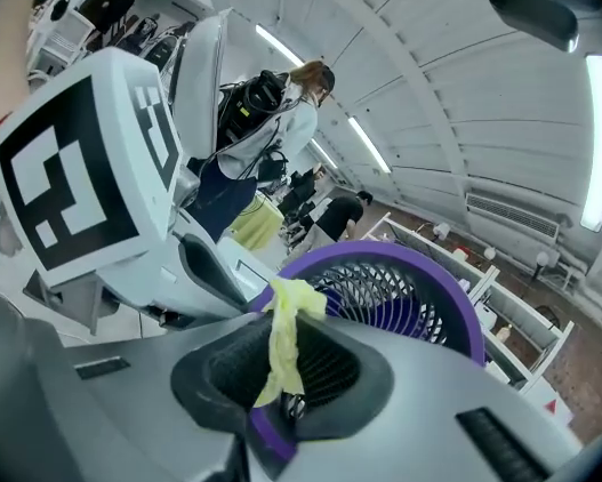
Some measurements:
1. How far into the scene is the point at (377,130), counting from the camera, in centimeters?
271.7 centimeters
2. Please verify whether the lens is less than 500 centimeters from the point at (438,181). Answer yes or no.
yes
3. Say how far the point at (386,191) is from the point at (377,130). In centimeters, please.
207.8 centimeters
